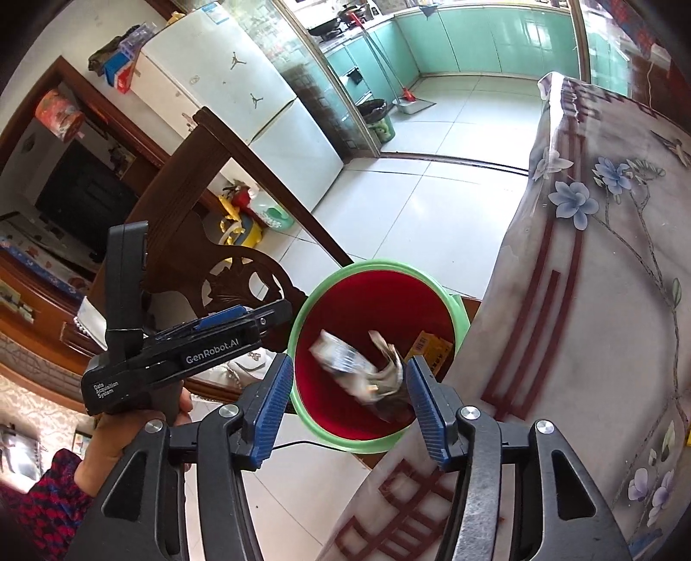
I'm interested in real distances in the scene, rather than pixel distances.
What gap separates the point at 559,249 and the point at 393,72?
7.222ft

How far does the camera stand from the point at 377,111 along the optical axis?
1429mm

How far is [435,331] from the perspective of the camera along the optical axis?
0.476m

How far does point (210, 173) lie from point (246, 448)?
399 mm

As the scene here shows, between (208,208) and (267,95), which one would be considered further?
(208,208)

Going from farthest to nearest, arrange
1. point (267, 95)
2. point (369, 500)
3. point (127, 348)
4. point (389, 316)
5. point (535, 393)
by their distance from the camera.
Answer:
1. point (267, 95)
2. point (389, 316)
3. point (369, 500)
4. point (535, 393)
5. point (127, 348)

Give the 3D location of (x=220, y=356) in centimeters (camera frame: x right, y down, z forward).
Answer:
(-7.2, 3.7, 13.7)

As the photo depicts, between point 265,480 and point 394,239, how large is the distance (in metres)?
1.311

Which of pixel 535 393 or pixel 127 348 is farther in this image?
pixel 535 393

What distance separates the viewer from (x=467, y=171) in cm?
119.9

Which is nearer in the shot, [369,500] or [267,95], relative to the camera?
[369,500]

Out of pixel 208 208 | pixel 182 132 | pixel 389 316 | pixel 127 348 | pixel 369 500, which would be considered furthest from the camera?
pixel 208 208

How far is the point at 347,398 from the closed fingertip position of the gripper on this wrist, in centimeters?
33.5

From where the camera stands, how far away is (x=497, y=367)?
0.172m

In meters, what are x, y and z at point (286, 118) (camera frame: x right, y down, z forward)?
(-0.332, -0.959, 1.230)

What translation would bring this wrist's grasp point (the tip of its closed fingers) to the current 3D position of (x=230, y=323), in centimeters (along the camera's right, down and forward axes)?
(-7.1, -1.7, 2.0)

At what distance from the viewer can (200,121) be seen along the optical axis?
0.988 ft

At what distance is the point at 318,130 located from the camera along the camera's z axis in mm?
1415

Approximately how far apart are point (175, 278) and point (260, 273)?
0.486ft

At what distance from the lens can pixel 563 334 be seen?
0.505 feet

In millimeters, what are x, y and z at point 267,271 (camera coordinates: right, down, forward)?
(-138, -35, 448)

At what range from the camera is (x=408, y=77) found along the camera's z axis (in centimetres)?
180.1

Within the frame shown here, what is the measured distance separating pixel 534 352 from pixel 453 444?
0.145m

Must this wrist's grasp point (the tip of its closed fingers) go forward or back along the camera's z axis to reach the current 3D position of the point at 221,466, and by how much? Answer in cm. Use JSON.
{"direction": "back", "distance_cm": 7.6}

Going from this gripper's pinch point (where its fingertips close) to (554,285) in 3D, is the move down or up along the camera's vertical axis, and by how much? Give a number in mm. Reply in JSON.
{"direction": "up", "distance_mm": 42}

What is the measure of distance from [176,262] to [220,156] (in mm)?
176

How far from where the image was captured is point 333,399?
394 mm
